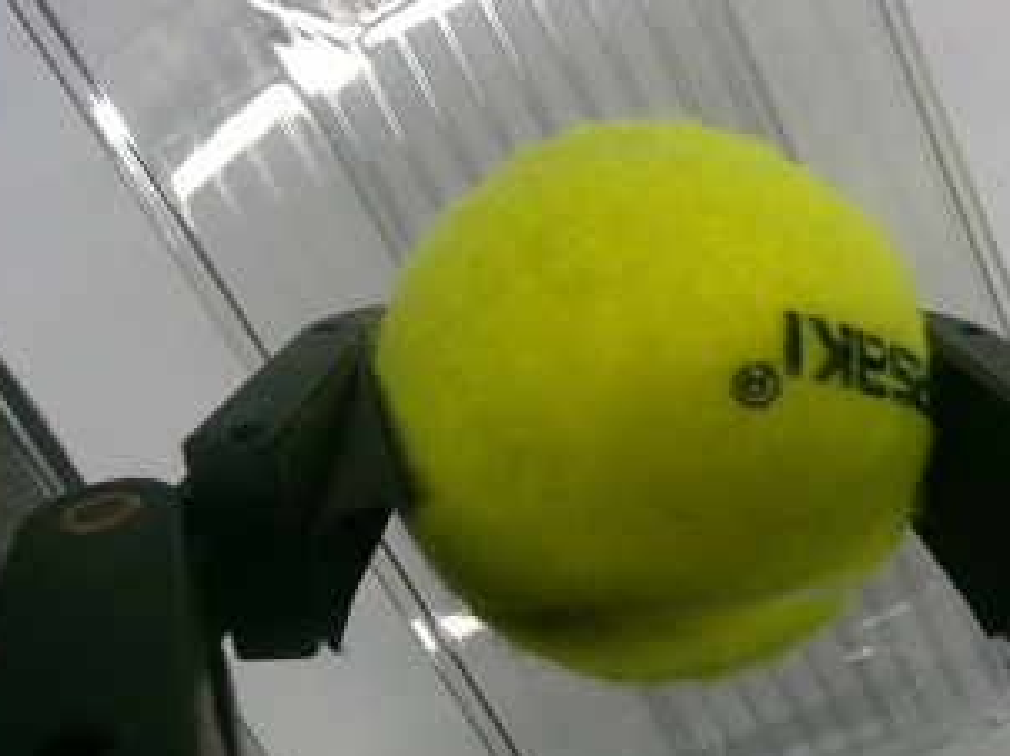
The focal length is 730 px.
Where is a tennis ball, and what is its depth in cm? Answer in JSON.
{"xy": [650, 359], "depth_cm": 7.2}
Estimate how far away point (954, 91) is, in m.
0.15
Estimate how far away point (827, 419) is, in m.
0.08
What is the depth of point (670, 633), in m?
0.08
